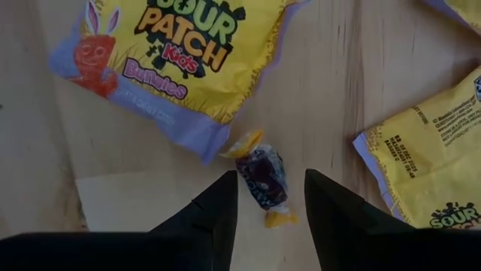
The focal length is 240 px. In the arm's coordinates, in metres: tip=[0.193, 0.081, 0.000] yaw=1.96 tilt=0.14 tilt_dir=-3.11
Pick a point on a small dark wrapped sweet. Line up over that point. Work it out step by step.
Small dark wrapped sweet: at (262, 178)
Spot straight below the gripper: (266, 178)
Offset right in the image: about -0.002 m
Offset up in the image: about 0.001 m
Image right, in the arm's axes = (cos(yaw), sin(yaw)) = (cos(1.96), sin(1.96)) = (-0.379, 0.925)
Image up, in the arm's axes = (-sin(yaw), cos(yaw)) = (-0.925, -0.379)
Move = offset right * image right + offset up * image up = -0.002 * (-0.379, 0.925) + 0.001 * (-0.925, -0.379) = (0.000, -0.002) m
Target = tip + move = (0.193, 0.081) + (0.000, -0.002) = (0.193, 0.079) m
Length of the move = sqrt(0.000^2 + (-0.002)^2) = 0.002 m
Lined up before moving (within 0.02 m)? 0.002 < 0.02, so yes
